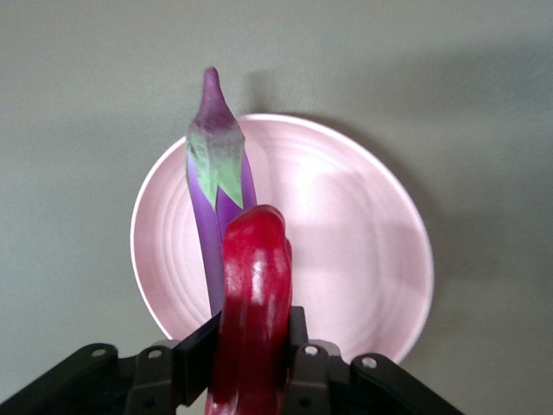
point (92, 52) vs point (207, 213) farther = point (92, 52)
depth reading for point (171, 41) = 0.215m
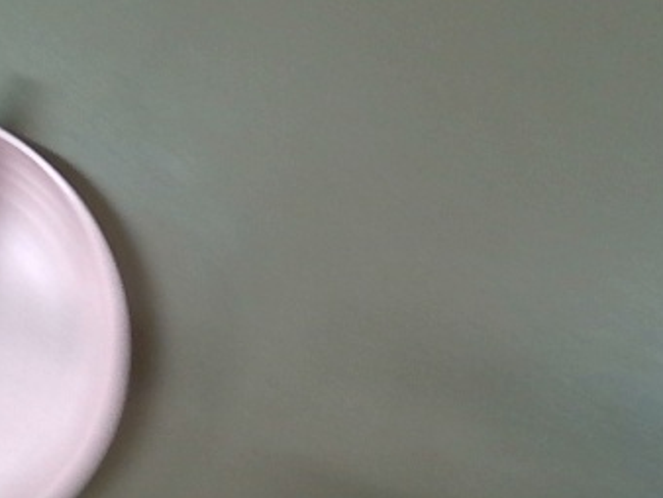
depth reading for point (591, 204) = 0.341m
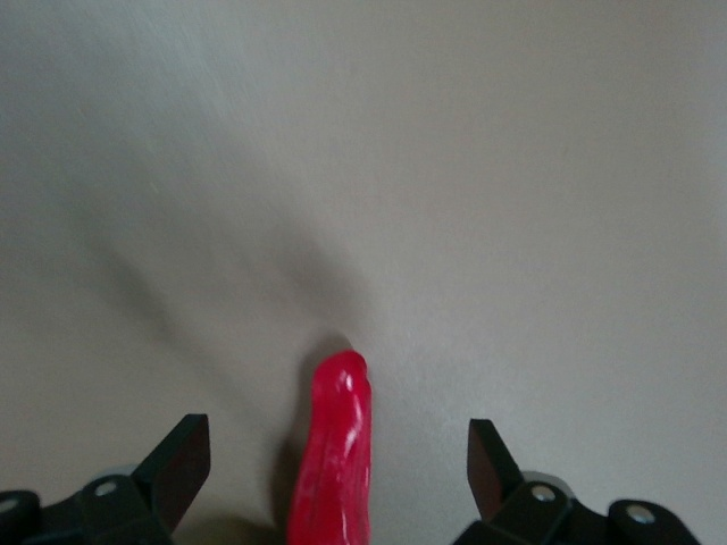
depth reading for point (99, 522) = 0.093m
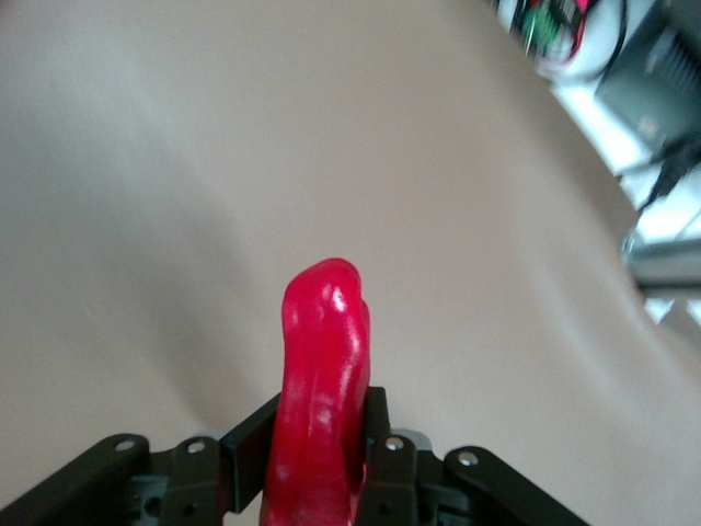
depth reading for point (57, 352) = 0.257m
